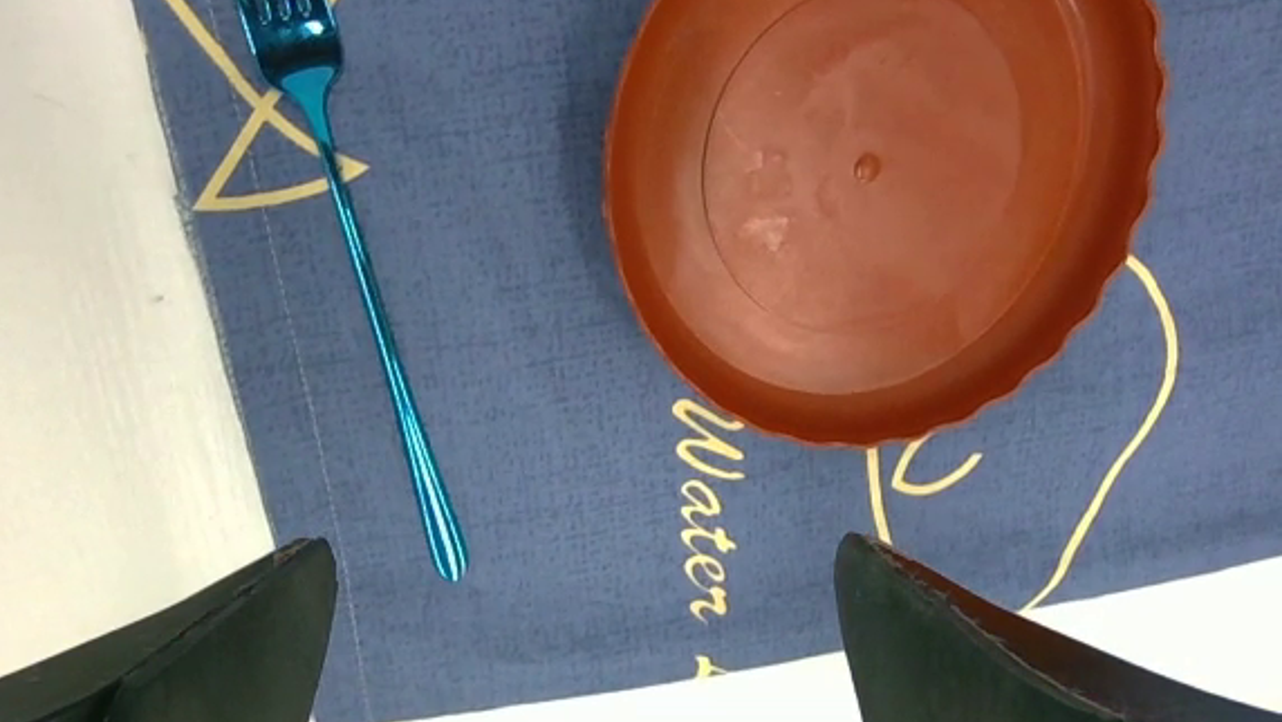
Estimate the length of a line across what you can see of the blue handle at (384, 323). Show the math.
Real span ≈ 14.9 cm
Opposite edges: (328, 127), (457, 579)
Span in the image = √((457 − 328)² + (579 − 127)²) = 470 px
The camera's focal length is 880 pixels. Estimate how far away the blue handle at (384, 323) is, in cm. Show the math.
Distance = focal length × real span ÷ span in the image = 880 × 14.9 ÷ 470 = 27.9 cm
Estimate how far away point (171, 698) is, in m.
0.092
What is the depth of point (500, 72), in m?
0.252
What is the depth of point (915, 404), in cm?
29.6
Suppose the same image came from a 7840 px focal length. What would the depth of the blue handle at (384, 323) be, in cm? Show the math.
Distance = focal length × real span ÷ span in the image = 7840 × 14.9 ÷ 470 = 248.5 cm
